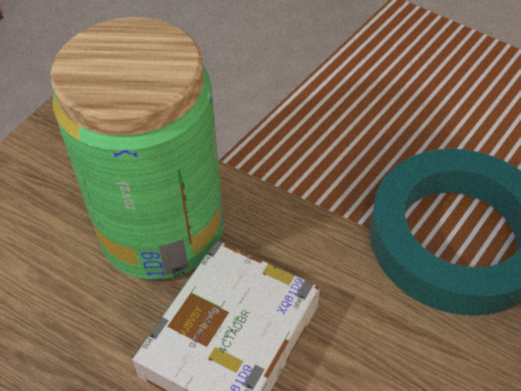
Which has the larger distance to the camera, the jar near <142, 142> or the spot at pixel <16, 337>?
(A) the jar near <142, 142> (B) the spot at pixel <16, 337>
Answer: B
please estimate depth for the box near <228, 326>
(A) 48 inches (B) 15 inches (C) 27 inches (D) 85 inches
Answer: B
Estimate depth: the spot at pixel <113, 50>.
(A) 29 inches (B) 14 inches
Answer: B
In terms of distance from the camera, does the spot at pixel <514, 204> exceed the spot at pixel <191, 203>?
(A) Yes (B) No
Answer: A
How far does the camera sit from the spot at pixel <97, 28>?
(A) 3 inches (B) 14 inches (C) 2 inches (D) 7 inches
Answer: B
Which has more distance from the camera: the spot at pixel <378, 128> or the spot at pixel <512, 384>?
(A) the spot at pixel <378, 128> (B) the spot at pixel <512, 384>
Answer: A
